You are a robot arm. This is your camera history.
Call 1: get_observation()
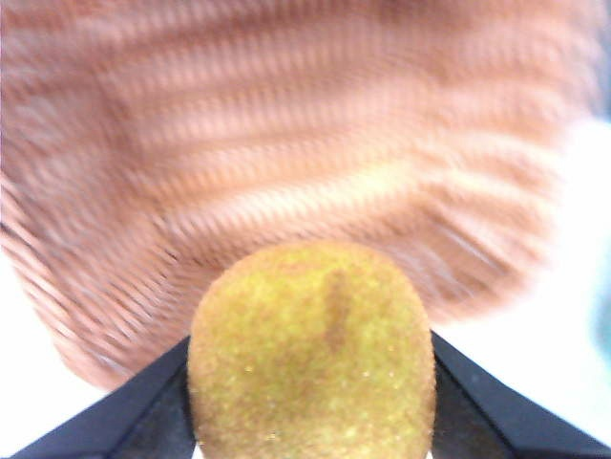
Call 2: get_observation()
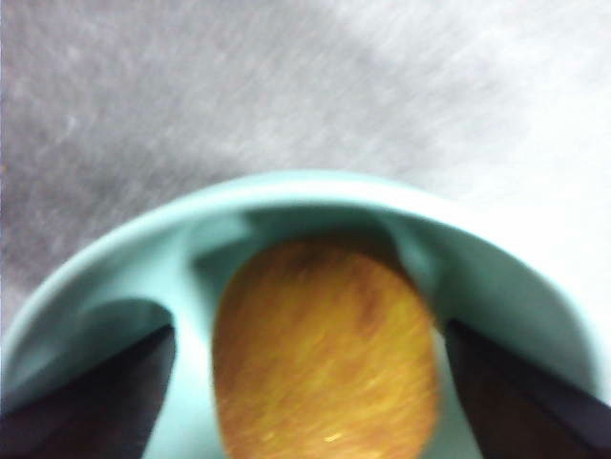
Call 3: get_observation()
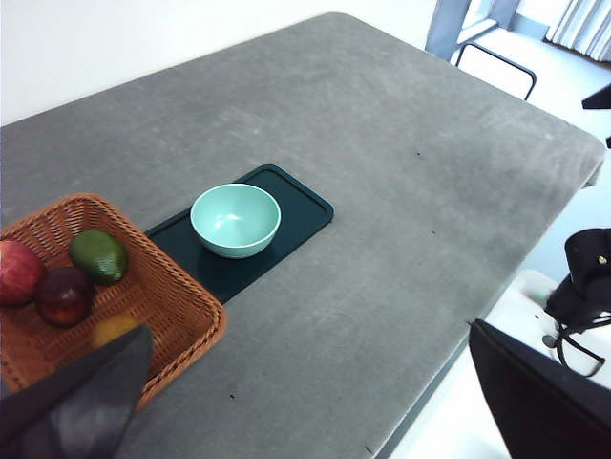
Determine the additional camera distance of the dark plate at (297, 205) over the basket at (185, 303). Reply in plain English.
Around 7.3 inches, I think.

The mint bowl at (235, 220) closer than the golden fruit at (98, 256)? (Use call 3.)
No

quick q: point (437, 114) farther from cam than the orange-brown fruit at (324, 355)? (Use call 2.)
Yes

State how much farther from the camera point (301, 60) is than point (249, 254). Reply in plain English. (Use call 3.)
Just about 16.1 inches.

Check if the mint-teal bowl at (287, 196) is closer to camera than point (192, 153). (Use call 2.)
Yes

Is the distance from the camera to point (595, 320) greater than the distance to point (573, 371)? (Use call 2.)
Yes

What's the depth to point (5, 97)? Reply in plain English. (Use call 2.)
It's about 4.4 inches away.

